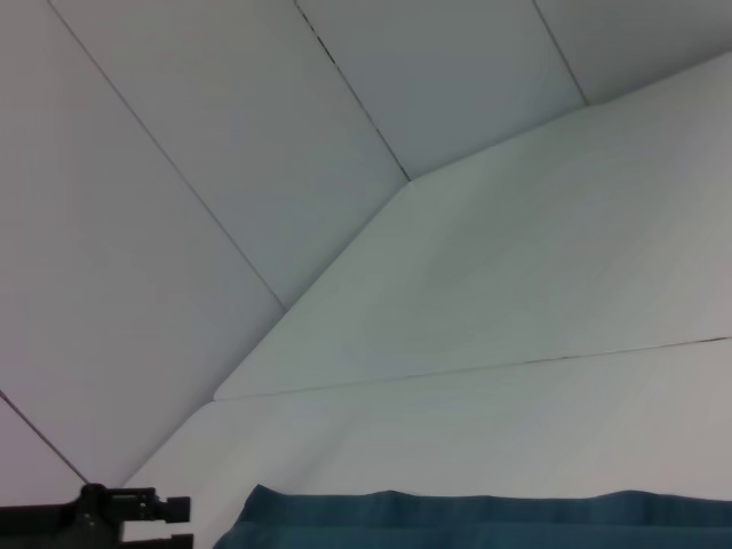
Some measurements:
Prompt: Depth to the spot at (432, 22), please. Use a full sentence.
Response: In camera coordinates, the spot at (432, 22) has a depth of 1076 mm.

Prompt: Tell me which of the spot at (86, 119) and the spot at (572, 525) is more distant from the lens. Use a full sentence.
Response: Between the spot at (86, 119) and the spot at (572, 525), the object deeper in the scene is the spot at (86, 119).

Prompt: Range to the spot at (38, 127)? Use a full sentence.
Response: Seen from the camera, the spot at (38, 127) lies at a depth of 942 mm.

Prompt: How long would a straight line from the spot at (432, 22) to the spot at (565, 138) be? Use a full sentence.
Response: From the spot at (432, 22) to the spot at (565, 138) it is 277 mm.

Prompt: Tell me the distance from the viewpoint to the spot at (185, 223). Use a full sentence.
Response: From the viewpoint of this photo, the spot at (185, 223) is 1061 mm away.

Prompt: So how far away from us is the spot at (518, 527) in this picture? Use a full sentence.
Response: In this image, the depth of the spot at (518, 527) is roughly 422 mm.

